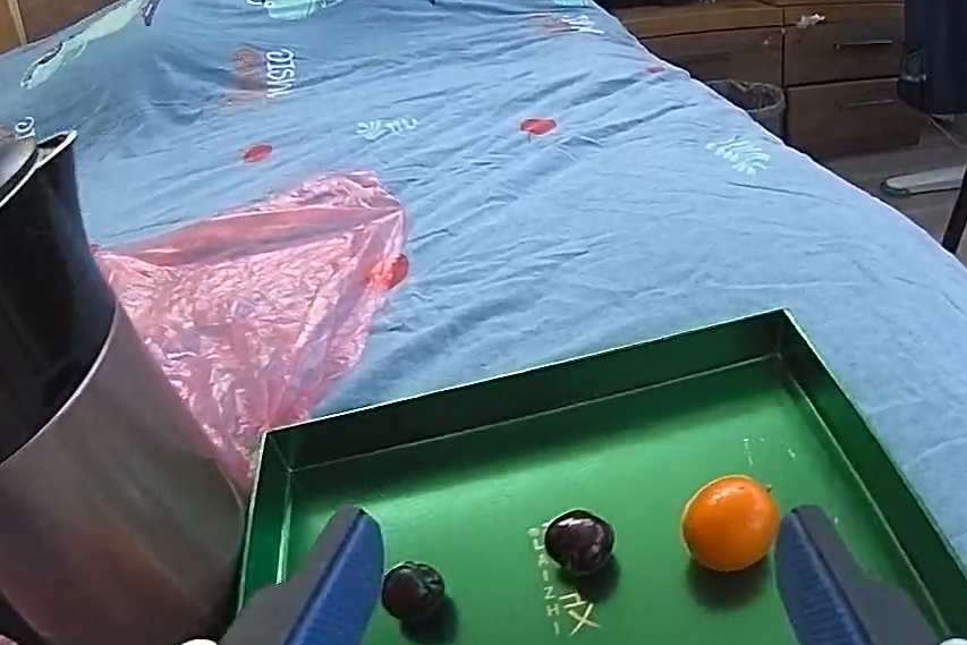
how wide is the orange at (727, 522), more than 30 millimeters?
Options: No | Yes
Yes
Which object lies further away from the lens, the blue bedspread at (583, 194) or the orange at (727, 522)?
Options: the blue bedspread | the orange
the blue bedspread
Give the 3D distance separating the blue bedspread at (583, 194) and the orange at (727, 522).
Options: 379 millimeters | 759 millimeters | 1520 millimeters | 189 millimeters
379 millimeters
